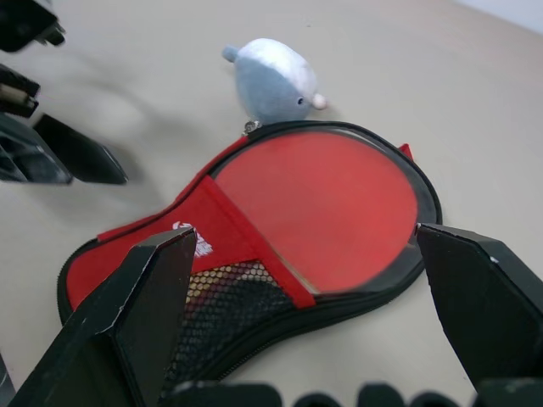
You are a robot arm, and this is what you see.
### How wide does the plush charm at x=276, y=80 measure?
About 5.5 centimetres, judging by the image.

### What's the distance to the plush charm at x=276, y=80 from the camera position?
Its depth is about 23.2 centimetres.

